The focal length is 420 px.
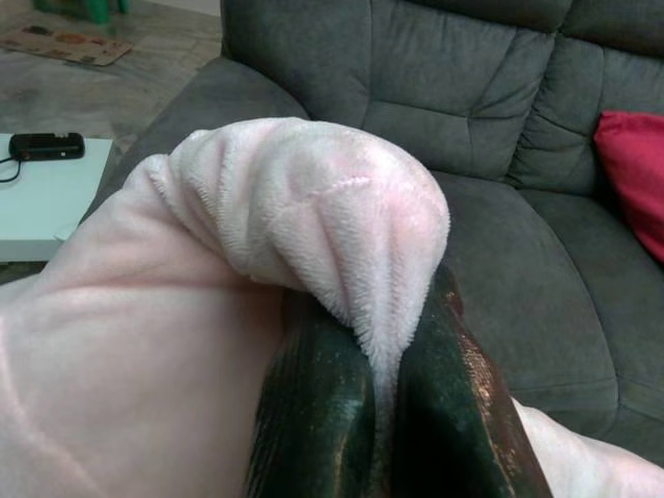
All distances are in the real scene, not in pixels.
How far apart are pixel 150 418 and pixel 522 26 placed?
1.04 metres

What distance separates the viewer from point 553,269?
73.5 cm

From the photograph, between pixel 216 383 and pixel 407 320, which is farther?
pixel 216 383

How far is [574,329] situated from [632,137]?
52.9 centimetres

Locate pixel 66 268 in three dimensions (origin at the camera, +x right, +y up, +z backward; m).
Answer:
(-0.072, -0.006, -0.112)

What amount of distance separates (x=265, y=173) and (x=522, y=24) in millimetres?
1016

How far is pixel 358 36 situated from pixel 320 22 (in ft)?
0.27

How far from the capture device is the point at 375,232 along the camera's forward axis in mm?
62

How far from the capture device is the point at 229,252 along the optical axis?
0.272ft

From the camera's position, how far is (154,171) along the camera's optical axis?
108 millimetres

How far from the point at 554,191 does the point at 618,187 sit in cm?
13.5

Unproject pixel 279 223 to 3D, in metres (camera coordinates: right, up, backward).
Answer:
(-0.009, 0.004, -0.066)

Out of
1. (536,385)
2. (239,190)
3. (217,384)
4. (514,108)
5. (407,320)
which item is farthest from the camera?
(514,108)

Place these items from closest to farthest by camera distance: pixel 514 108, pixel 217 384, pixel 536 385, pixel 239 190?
pixel 239 190
pixel 217 384
pixel 536 385
pixel 514 108

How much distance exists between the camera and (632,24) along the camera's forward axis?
0.88 m

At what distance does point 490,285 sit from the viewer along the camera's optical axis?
653 mm

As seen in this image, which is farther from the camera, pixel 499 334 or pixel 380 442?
pixel 499 334

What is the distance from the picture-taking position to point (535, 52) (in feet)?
2.99

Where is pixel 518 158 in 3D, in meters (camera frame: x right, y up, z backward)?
(0.427, 0.207, -0.989)

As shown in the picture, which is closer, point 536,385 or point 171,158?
point 171,158

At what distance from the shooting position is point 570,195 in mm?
999

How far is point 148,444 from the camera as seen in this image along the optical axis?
0.330ft
